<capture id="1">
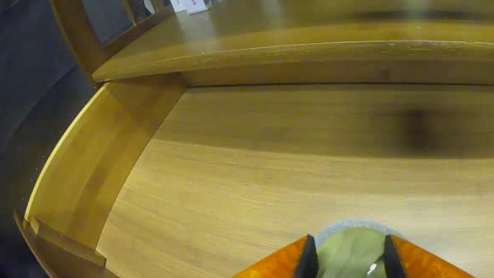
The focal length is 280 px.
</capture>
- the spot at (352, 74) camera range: 0.27 m
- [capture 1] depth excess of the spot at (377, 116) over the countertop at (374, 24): 0.08 m
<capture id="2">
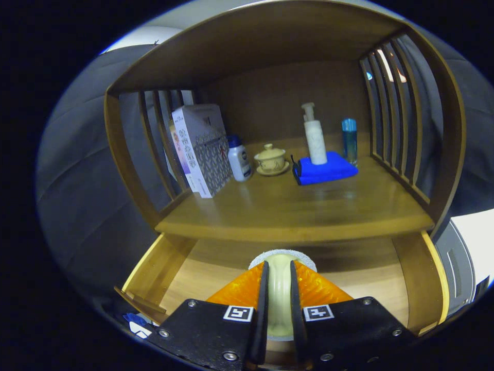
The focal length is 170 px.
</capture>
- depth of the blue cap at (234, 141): 0.40 m
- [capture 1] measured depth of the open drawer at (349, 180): 0.20 m
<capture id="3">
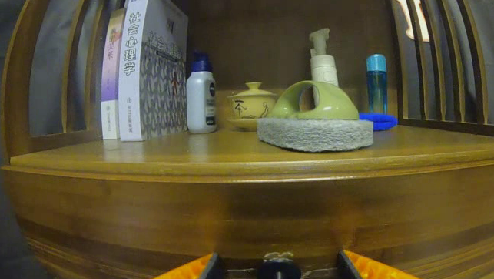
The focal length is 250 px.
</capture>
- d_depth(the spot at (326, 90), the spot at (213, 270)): 0.07 m
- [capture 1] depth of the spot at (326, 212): 0.19 m
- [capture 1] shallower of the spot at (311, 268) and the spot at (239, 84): the spot at (311, 268)
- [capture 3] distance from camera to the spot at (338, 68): 0.46 m
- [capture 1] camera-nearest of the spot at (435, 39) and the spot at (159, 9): the spot at (435, 39)
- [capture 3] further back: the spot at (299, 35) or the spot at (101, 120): the spot at (299, 35)
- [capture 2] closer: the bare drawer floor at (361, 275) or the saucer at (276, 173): the bare drawer floor
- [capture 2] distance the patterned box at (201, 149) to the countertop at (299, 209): 0.26 m
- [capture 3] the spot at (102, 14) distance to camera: 0.30 m
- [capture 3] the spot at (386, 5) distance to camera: 0.43 m
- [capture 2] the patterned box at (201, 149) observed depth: 0.38 m
